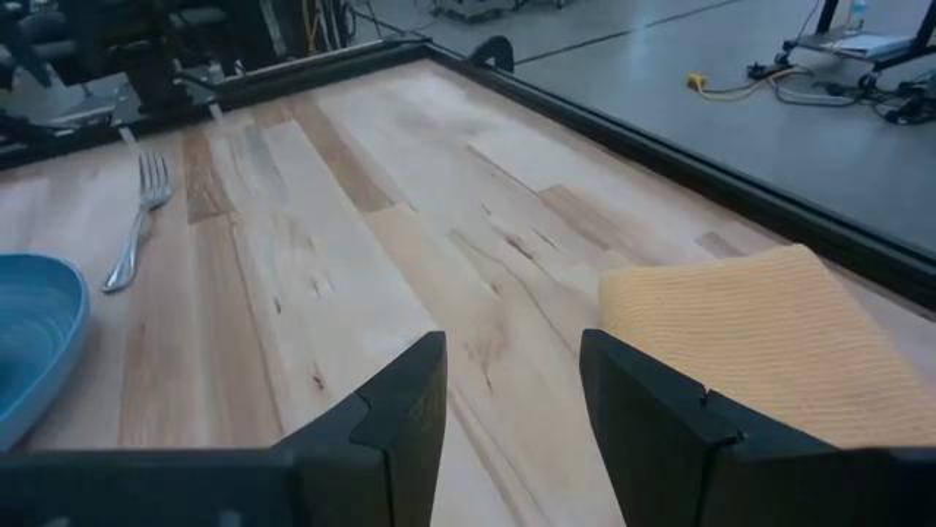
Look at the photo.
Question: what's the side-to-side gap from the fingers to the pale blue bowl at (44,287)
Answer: left 0.305 m

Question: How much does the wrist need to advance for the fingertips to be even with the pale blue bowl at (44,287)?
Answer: 0.203 m

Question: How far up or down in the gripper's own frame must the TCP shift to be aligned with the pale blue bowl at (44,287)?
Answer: down 0.072 m

